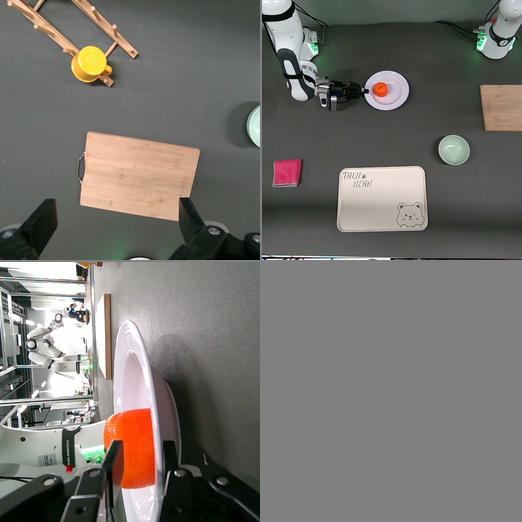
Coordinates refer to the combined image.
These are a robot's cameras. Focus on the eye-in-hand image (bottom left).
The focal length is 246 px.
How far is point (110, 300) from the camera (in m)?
0.64
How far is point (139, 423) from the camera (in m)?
0.20
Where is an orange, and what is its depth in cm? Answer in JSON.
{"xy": [135, 446], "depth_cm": 18.8}
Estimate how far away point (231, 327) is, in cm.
13.0
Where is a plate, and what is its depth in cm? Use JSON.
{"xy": [139, 354], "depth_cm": 18.7}
